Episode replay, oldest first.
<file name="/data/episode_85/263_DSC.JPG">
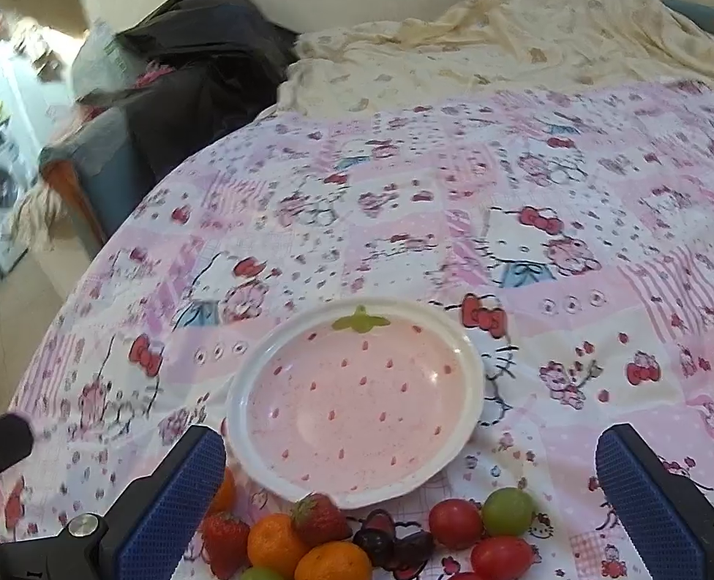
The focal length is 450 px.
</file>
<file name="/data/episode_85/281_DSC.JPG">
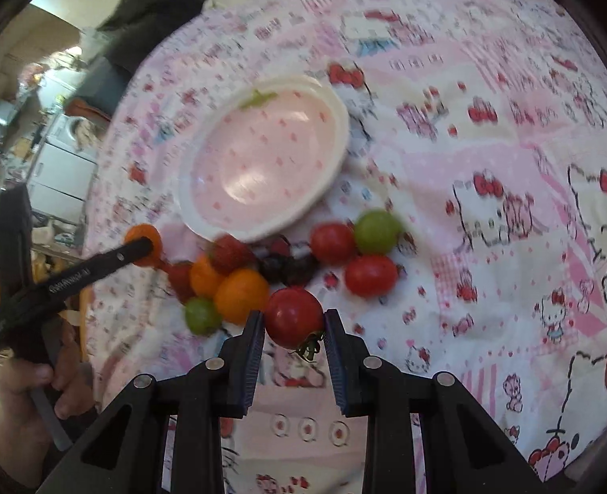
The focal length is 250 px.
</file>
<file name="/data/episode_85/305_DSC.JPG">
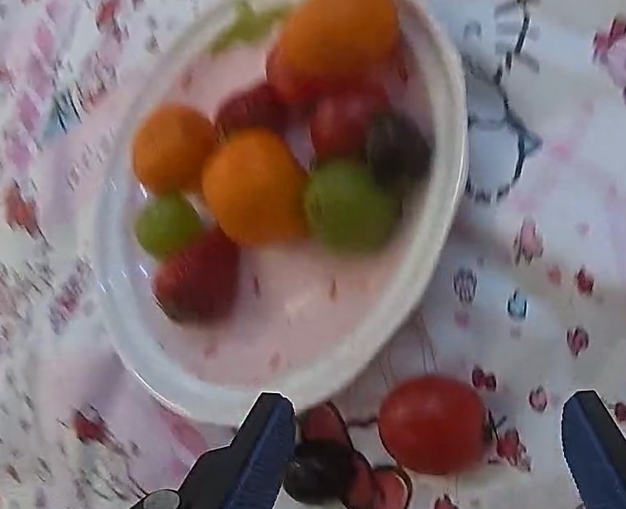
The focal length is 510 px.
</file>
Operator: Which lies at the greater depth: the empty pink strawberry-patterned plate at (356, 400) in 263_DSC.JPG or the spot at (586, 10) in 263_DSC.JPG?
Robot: The more distant is the spot at (586, 10) in 263_DSC.JPG.
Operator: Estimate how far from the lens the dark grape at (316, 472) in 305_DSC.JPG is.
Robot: Roughly 6.6 in from the viewpoint.
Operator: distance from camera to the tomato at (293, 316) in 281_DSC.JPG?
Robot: Somewhere near 4.4 in.
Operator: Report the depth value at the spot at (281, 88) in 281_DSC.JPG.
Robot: It's roughly 9.4 in from the lens.
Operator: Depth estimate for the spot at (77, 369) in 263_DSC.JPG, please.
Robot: It's about 16.1 in away.
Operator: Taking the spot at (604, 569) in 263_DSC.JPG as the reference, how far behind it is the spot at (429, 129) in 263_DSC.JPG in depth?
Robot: Approximately 21.0 in.
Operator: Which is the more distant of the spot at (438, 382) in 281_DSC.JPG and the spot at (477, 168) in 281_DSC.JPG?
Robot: The spot at (477, 168) in 281_DSC.JPG sits farther back.
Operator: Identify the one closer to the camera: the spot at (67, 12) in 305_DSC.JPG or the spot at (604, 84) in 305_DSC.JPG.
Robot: It's the spot at (604, 84) in 305_DSC.JPG.
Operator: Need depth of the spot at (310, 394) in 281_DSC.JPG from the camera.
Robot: It's about 5.7 in away.
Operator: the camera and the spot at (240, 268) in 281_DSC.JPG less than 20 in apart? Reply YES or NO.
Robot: YES
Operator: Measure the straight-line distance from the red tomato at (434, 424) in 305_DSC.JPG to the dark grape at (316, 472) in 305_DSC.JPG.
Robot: Roughly 2.1 in in a straight line.
